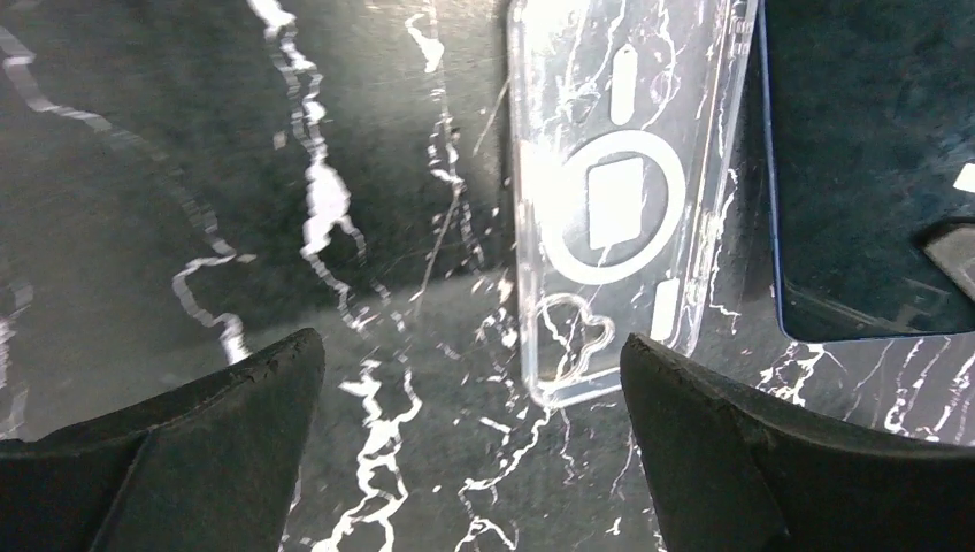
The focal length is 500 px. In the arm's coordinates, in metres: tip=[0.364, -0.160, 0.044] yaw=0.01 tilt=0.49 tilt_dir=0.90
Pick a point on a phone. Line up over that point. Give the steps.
Phone: at (868, 60)
Spot straight below the gripper: (446, 295)
Error right in the picture ~ 0.134 m
Error up in the picture ~ 0.074 m
Picture right, in the arm's axes = (cos(yaw), sin(yaw)) = (cos(0.01), sin(0.01)) = (1.000, 0.010)
Picture up, in the arm's axes = (-sin(yaw), cos(yaw)) = (-0.010, 1.000)
Move = error right * picture right + error up * picture up = 0.134 * (1.000, 0.010) + 0.074 * (-0.010, 1.000) = (0.133, 0.075) m
Target = tip + move = (0.364, -0.160) + (0.133, 0.075) = (0.497, -0.085) m
Length of the move = sqrt(0.133**2 + 0.075**2) = 0.153 m
Lined up before moving (within 0.02 m)? 0.153 >= 0.02, so no
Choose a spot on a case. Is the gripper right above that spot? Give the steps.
Case: at (628, 66)
Spot straight below the gripper: (446, 295)
Error right in the picture ~ 0.059 m
Error up in the picture ~ 0.072 m
Picture right, in the arm's axes = (cos(yaw), sin(yaw)) = (cos(0.01), sin(0.01)) = (1.000, 0.010)
Picture up, in the arm's axes = (-sin(yaw), cos(yaw)) = (-0.010, 1.000)
Move = error right * picture right + error up * picture up = 0.059 * (1.000, 0.010) + 0.072 * (-0.010, 1.000) = (0.058, 0.073) m
Target = tip + move = (0.364, -0.160) + (0.058, 0.073) = (0.422, -0.087) m
Length of the move = sqrt(0.058**2 + 0.073**2) = 0.093 m
Lined up (within 0.02 m)? 0.093 >= 0.02, so no
